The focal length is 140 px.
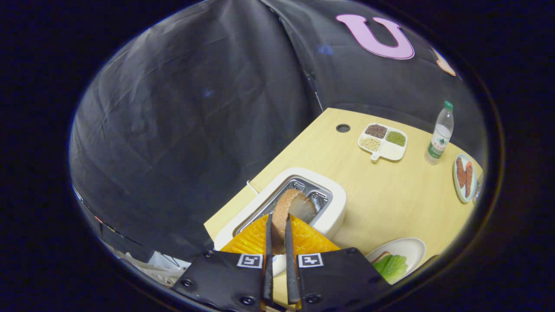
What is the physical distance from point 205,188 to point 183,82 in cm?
60.9

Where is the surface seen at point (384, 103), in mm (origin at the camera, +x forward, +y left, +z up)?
(466, -473, 305)

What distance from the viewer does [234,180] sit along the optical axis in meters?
0.754

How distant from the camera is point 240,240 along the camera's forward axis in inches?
3.48

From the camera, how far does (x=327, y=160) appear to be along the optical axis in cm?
41.0

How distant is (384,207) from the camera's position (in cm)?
24.6

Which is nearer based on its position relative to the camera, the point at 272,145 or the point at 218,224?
the point at 218,224

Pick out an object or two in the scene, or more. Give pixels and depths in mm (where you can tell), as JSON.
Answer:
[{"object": "bottle", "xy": [439, 134]}, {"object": "worktop", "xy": [381, 194], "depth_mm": 270}, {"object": "leafy greens", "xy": [393, 266]}, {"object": "toaster", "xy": [334, 203], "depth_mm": 148}, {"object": "white plate", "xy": [407, 249]}]

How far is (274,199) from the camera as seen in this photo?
0.647 feet

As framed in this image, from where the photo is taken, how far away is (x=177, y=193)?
580 mm

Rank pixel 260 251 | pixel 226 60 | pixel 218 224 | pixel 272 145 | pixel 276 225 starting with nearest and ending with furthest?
pixel 260 251
pixel 276 225
pixel 218 224
pixel 226 60
pixel 272 145

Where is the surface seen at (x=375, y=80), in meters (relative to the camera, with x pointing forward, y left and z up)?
(0.403, -0.403, 0.398)

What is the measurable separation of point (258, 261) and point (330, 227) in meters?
0.099

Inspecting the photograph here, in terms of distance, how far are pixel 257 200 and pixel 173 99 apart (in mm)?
580

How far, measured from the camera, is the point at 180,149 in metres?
0.516

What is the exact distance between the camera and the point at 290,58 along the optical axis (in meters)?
0.529

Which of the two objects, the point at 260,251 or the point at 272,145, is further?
the point at 272,145

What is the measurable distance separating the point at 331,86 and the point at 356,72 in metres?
0.169
